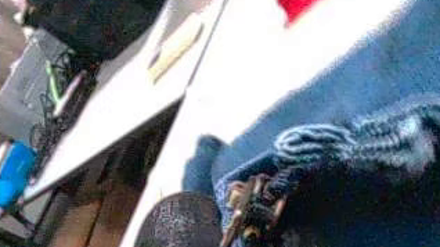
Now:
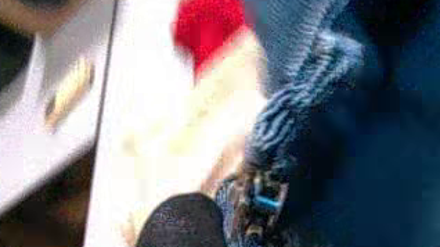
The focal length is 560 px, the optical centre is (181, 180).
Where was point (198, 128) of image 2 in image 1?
[266, 90]
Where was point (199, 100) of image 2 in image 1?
[276, 59]
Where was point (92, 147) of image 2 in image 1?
[176, 107]
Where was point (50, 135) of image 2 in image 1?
[150, 89]
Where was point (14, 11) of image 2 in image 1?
out of view
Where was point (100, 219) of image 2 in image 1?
[159, 177]
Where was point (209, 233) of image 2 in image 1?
on the gripper
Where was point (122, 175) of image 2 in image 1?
[190, 134]
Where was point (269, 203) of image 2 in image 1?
moved
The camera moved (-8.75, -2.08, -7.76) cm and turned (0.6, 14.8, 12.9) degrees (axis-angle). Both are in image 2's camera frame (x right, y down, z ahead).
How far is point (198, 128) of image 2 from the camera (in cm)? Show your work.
Same point in image 1: (266, 90)
Lens distortion: small
Corrected for the turn = (266, 90) rotated by (-0.6, -14.8, -12.9) degrees = (100, 96)
Shift in x = 100 - 198 = -98 px
Pixels from centre = 100 - 181 = -81 px
Depth = (focal length · move right - pixels from centre · move ahead) / shift = (560 · (-8.75) - (-81) · (-7.76)) / (-98) = (-4900 - 628.56) / (-98) = -5528.56 / (-98) = 56.4 cm
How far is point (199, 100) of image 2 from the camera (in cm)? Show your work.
Same point in image 1: (276, 59)
Lens distortion: small
Corrected for the turn = (276, 59) rotated by (-0.6, -14.8, -12.9) degrees = (103, 64)
Shift in x = 103 - 199 = -96 px
Pixels from centre = 103 - 181 = -78 px
Depth = (focal length · move right - pixels from centre · move ahead) / shift = (560 · (-8.75) - (-78) · (-7.76)) / (-96) = (-4900 - 605.28) / (-96) = -5505.28 / (-96) = 57.3 cm
